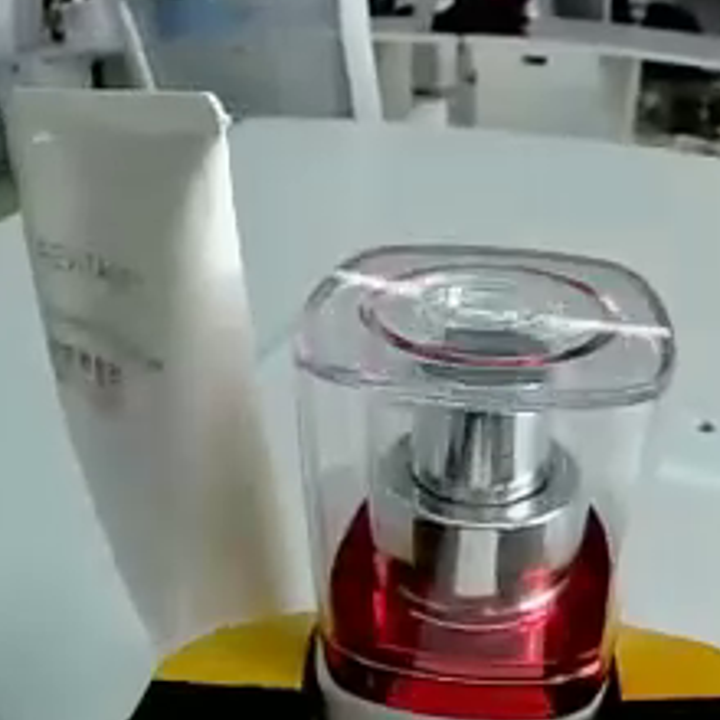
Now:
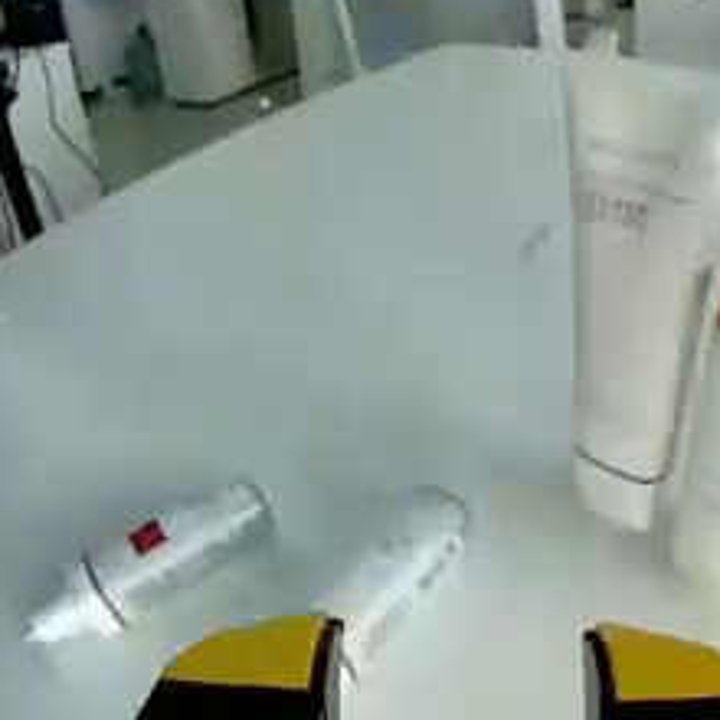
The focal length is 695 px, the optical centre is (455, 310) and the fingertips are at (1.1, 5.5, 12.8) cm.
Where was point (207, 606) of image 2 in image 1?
out of view
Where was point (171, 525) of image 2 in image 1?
out of view
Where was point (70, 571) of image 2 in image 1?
out of view
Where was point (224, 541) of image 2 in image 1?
out of view
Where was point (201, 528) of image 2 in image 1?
out of view
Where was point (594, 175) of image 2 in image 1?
[57, 309]
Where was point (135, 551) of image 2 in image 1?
out of view
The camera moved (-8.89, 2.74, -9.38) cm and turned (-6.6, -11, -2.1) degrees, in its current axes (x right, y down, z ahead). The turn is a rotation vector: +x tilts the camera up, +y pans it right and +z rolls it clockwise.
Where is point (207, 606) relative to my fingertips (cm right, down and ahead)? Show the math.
In image 1: out of view, so can't triangulate
Depth: about 24.9 cm
Right of the camera: about -10.0 cm
Down from the camera: about 11.9 cm
From the fingertips = (right, down, depth) - fingertips = (-10.0, 11.9, 24.9) - (1.1, 5.5, 12.8) = (-11.1, 6.4, 12.1) cm
Is that point where the fingertips would close? no
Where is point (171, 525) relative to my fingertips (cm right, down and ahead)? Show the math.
In image 1: out of view, so can't triangulate
Depth: about 25.1 cm
Right of the camera: about -11.3 cm
Down from the camera: about 8.5 cm
From the fingertips = (right, down, depth) - fingertips = (-11.3, 8.5, 25.1) - (1.1, 5.5, 12.8) = (-12.4, 3.0, 12.3) cm
Is that point where the fingertips would close? no
